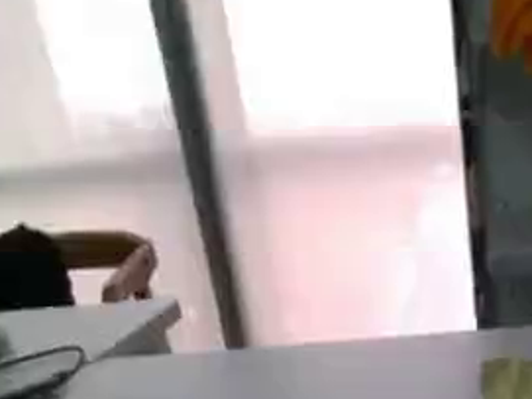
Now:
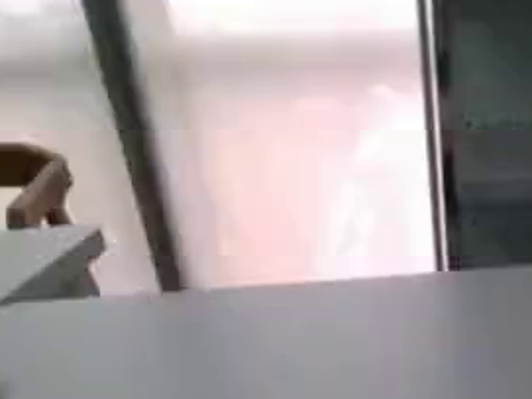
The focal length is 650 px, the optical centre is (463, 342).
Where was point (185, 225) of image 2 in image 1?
[253, 298]
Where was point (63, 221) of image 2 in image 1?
[147, 295]
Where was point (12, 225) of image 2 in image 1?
[106, 298]
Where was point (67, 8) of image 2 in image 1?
[161, 114]
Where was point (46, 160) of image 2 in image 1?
[136, 244]
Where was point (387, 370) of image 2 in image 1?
out of view
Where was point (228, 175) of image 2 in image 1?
[292, 254]
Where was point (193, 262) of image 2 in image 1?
[258, 332]
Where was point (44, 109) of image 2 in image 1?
[137, 199]
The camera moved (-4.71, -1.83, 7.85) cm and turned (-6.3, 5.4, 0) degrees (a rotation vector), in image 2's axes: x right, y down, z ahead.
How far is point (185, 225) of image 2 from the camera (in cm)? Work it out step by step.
Same point in image 1: (253, 298)
Lens distortion: small
Without the rotation = (253, 298) rotated by (6.3, -5.4, 0) degrees = (179, 222)
Parallax in x = 179 - 185 = -6 px, too small to triangulate
Estimated depth: about 160.7 cm
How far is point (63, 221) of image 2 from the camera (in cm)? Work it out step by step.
Same point in image 1: (147, 295)
Lens distortion: small
Without the rotation = (147, 295) rotated by (6.3, -5.4, 0) degrees = (62, 218)
Parallax in y = 218 - 221 = -3 px, too small to triangulate
Estimated depth: about 124.1 cm
